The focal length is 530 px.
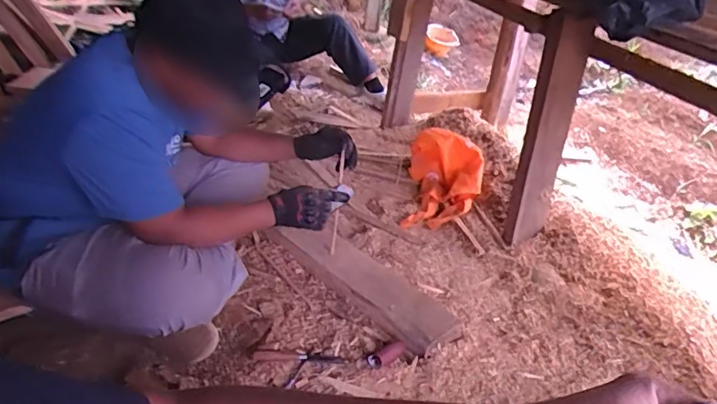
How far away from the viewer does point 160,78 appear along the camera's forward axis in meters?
1.10

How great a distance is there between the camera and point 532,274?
1.44 metres

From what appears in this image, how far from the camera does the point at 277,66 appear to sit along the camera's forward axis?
282.2 cm

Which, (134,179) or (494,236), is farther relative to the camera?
(494,236)

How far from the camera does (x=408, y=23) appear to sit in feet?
6.36

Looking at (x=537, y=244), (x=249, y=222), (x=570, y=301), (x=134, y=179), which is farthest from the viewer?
(x=537, y=244)

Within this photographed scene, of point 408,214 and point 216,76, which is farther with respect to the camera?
point 408,214

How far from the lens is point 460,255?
152.7 centimetres

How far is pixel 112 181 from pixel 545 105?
989mm

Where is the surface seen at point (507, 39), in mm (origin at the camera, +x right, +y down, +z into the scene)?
(574, -628, 2061)

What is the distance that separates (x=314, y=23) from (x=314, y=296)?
167.7 cm

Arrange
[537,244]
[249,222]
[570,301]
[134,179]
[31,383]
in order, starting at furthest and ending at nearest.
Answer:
[537,244], [570,301], [249,222], [134,179], [31,383]

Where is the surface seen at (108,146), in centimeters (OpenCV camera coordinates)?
(-45.4, -10.1, 97.1)

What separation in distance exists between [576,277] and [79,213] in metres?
1.19

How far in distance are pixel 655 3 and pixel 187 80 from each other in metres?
0.89

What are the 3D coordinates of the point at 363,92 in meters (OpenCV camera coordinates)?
(0.027, -0.561, 2.739)

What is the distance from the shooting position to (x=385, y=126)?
2.17 meters

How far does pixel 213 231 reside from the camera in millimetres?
1099

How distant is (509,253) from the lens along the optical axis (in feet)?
5.00

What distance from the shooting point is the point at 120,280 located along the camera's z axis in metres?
0.95

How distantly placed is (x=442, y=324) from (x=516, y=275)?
0.37 meters

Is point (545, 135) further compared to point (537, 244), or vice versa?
point (537, 244)

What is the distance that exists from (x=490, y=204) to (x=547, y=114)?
0.42 meters
